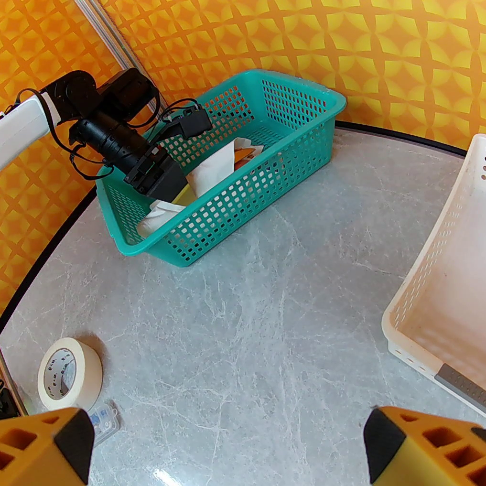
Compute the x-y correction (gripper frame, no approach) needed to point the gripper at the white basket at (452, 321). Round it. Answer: Right: 0.23m, down: 0.09m.
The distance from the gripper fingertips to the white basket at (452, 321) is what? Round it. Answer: About 0.29m.
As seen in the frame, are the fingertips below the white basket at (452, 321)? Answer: Yes.
